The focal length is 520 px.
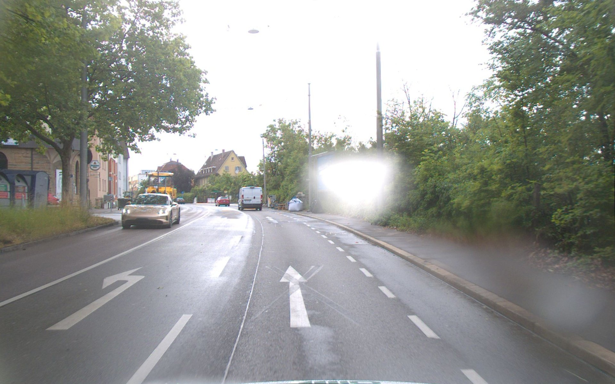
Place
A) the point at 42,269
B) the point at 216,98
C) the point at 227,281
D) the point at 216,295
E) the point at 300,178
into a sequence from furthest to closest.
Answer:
the point at 300,178
the point at 216,98
the point at 42,269
the point at 227,281
the point at 216,295

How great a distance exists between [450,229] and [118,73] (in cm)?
1498

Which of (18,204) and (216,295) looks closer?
(216,295)

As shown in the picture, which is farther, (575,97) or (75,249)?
(75,249)

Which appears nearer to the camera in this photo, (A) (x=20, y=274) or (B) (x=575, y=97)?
(A) (x=20, y=274)

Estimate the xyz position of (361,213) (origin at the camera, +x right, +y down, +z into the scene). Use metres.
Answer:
(2.65, 1.29, 28.14)

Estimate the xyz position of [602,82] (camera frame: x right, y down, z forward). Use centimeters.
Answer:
(489, -172, 871)

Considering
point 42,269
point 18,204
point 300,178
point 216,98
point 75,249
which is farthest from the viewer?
point 300,178

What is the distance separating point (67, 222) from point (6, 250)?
16.5ft

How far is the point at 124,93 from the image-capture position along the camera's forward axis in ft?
68.3

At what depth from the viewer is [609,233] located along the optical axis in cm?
852

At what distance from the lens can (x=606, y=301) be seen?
650 centimetres

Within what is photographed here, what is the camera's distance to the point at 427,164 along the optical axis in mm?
21217

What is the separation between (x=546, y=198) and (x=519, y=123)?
12.1 feet

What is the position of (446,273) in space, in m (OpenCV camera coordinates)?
(2.37, 1.43, 9.20)

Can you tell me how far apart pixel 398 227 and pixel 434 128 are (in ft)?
15.1

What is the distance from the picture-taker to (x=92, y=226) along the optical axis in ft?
64.7

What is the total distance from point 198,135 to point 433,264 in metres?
17.9

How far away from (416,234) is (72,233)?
11.5m

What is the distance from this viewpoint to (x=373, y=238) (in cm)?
1563

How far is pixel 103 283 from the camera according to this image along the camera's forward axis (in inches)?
346

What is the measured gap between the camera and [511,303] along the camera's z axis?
21.5 ft

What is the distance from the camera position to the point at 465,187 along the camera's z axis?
1408 centimetres
